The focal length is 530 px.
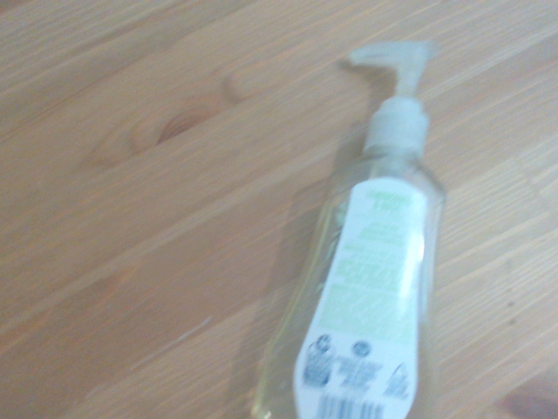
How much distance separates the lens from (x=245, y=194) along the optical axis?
275mm

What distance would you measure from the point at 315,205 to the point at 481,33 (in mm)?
140

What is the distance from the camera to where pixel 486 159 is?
285 mm

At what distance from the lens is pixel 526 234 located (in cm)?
27.7

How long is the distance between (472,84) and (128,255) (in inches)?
8.14

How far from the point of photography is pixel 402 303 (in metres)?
0.232

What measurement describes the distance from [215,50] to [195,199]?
3.37 inches

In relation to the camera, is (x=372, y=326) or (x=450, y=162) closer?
(x=372, y=326)

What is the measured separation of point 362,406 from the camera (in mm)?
215

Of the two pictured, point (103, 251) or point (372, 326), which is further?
point (103, 251)

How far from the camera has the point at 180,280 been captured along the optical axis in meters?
0.264

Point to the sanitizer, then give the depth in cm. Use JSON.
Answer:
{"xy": [370, 270], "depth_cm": 23.5}

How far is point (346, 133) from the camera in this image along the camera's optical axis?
0.284 m

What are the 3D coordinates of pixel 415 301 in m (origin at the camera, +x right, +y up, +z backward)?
(0.062, -0.042, -0.239)

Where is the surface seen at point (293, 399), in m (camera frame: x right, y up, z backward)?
(0.006, -0.081, -0.227)

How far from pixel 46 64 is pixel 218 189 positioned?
11.6 cm

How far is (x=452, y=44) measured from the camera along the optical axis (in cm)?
30.0
